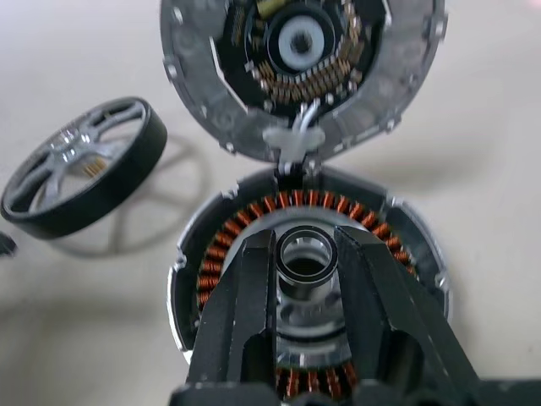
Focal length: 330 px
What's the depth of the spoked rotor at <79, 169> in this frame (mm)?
The spoked rotor at <79, 169> sits about 153 mm away.
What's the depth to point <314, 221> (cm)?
Maybe 13.3 cm.
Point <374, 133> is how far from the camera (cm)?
About 13.2 cm.
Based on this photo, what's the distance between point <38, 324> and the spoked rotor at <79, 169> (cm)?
Roughly 7.1 cm in a straight line.
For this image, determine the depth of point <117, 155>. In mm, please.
I'd estimate 145 mm.
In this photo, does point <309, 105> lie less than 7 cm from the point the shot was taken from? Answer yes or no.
no
